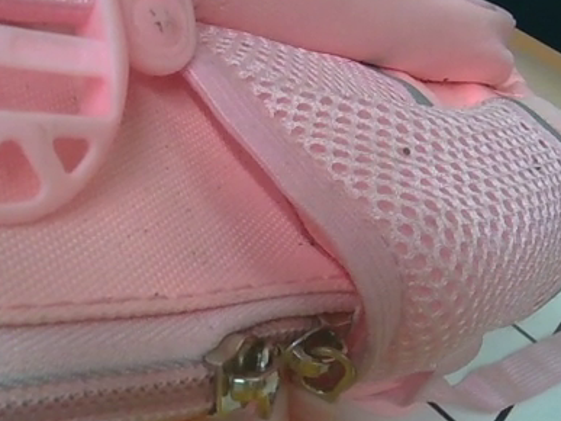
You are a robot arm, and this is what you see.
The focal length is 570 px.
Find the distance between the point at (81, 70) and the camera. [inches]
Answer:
2.6 in
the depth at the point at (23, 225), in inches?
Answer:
2.4 in
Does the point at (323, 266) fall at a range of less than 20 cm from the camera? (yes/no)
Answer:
yes
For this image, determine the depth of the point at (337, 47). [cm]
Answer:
10.9 cm
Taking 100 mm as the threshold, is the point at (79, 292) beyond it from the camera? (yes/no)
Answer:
no
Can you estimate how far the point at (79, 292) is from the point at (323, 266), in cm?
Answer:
3.5 cm
